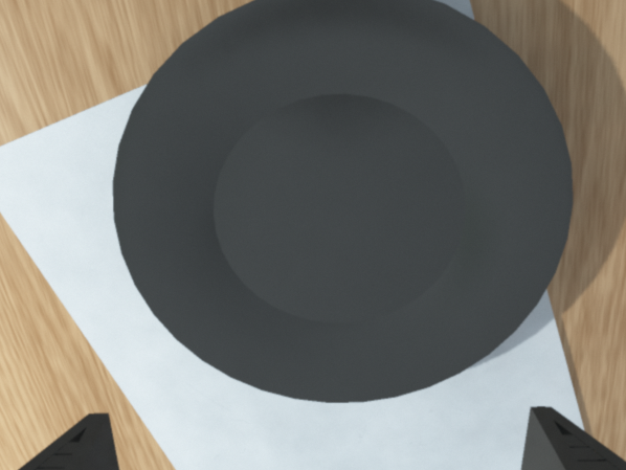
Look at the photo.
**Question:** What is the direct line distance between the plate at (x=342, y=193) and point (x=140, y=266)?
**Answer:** Around 4.1 in

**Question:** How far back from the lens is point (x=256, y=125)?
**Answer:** Around 10.3 in

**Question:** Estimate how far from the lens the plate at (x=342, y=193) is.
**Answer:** Around 10.8 in

